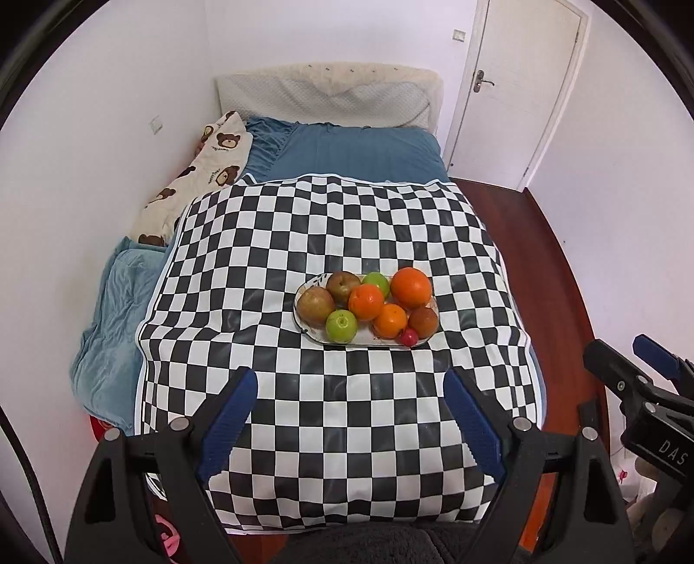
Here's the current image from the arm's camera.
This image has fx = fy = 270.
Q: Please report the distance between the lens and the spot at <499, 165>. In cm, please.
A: 182.3 centimetres.
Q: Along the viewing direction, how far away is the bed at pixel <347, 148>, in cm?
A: 136.2 centimetres.
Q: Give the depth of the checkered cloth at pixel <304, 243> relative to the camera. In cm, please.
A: 53.4 centimetres.
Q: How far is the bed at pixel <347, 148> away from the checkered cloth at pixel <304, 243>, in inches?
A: 43.6 inches.
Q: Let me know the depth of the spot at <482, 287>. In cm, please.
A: 51.5 centimetres.
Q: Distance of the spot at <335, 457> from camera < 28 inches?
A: Yes.
